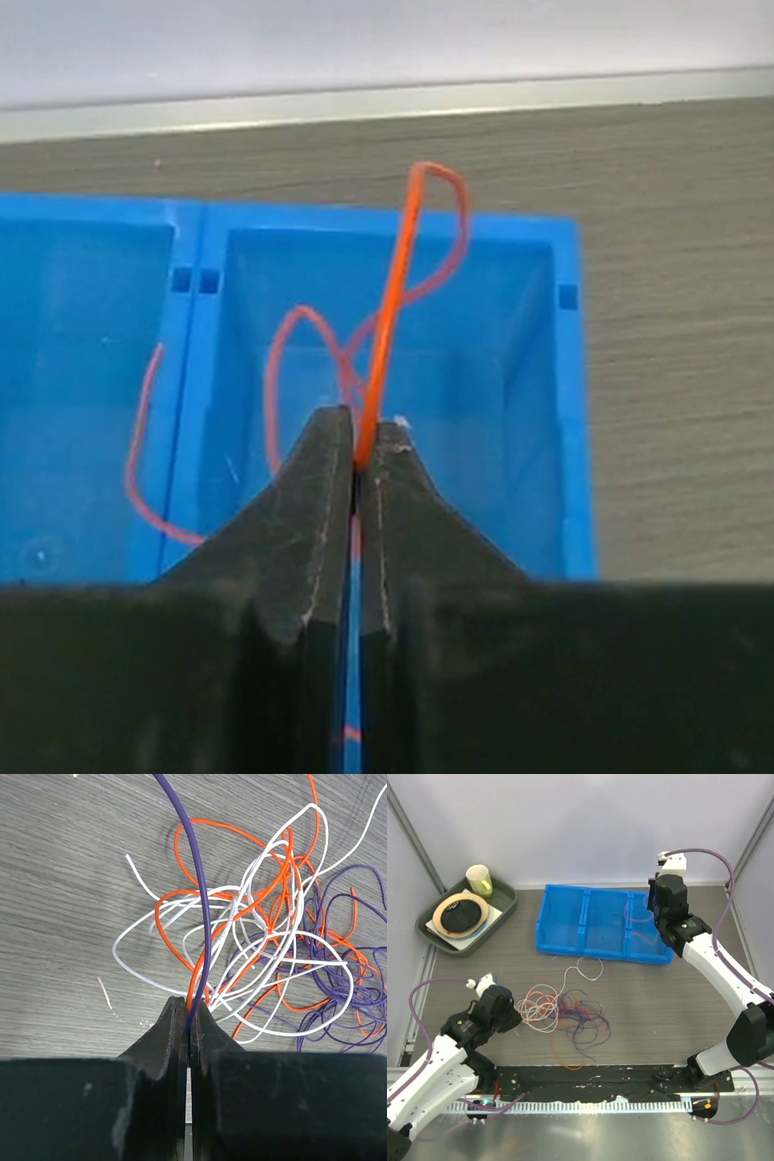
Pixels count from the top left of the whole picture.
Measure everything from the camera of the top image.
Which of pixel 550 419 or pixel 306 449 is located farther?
pixel 550 419

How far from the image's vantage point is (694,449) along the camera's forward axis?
45.5 cm

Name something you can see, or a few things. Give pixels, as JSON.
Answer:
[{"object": "lone cable", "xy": [394, 283]}]

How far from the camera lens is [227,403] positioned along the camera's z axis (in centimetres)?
37.0

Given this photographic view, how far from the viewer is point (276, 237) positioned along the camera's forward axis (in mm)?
364

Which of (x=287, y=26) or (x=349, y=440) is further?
(x=287, y=26)

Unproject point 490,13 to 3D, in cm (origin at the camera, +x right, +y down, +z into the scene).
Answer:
(5.9, -21.1, 50.0)

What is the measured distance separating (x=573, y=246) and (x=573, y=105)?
0.681 ft

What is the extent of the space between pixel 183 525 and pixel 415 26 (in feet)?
1.072

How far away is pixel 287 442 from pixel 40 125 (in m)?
0.245

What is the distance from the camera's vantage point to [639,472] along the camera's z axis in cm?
44.8

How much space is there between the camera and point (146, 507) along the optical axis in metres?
0.315

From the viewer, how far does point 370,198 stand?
0.501 metres

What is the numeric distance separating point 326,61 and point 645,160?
0.195 m

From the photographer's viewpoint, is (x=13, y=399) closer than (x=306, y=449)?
No

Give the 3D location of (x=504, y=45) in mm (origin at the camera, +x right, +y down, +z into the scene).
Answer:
(70, -202, 524)

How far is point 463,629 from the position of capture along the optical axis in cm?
3.5

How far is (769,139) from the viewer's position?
532 millimetres
